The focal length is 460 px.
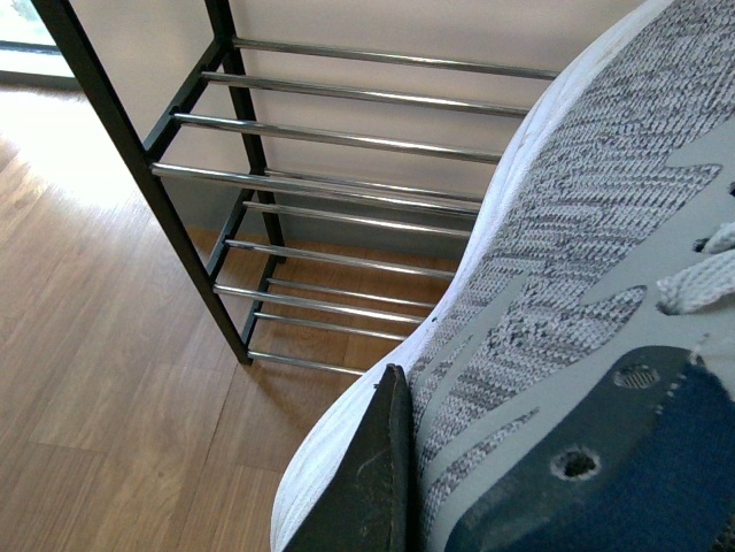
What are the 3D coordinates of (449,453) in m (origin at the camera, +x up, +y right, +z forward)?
(-0.027, 0.013, 0.071)

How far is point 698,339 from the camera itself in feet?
0.208

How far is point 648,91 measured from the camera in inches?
4.18

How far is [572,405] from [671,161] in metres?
0.056

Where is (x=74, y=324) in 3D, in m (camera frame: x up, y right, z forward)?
(-0.072, -0.482, 0.750)

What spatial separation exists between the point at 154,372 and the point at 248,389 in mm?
150

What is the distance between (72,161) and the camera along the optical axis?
3.247ft

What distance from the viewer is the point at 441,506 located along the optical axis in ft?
0.215

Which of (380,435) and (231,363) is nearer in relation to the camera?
(380,435)

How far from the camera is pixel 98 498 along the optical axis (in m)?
0.610

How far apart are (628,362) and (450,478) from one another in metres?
0.031

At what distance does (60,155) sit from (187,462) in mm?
770

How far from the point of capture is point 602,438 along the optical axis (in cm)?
6.0

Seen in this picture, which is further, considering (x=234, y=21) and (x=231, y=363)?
(x=231, y=363)

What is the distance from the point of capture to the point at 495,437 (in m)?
0.071

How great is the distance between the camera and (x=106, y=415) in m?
0.667

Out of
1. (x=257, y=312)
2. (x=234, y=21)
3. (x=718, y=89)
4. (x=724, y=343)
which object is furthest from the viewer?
(x=257, y=312)

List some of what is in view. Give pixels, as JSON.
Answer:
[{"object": "thick white sole", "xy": [489, 230]}]
